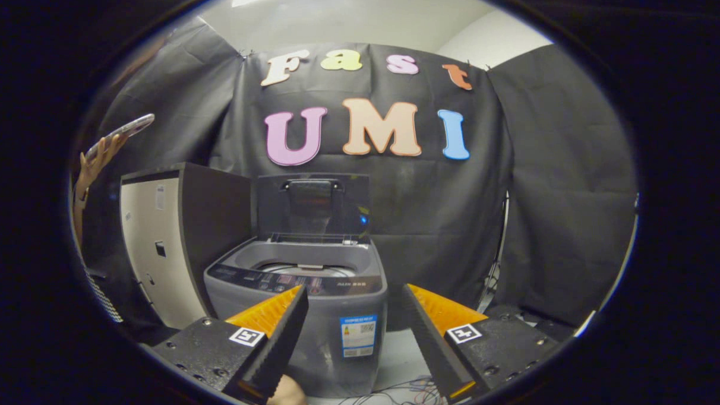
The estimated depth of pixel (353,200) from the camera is 57.7 centimetres.
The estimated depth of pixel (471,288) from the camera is 88.6 centimetres.
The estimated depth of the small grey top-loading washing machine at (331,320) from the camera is 28.7 centimetres.
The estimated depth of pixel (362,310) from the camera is 29.9 centimetres.
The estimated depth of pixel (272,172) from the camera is 79.1 centimetres.
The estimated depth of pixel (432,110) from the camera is 80.5 centimetres.
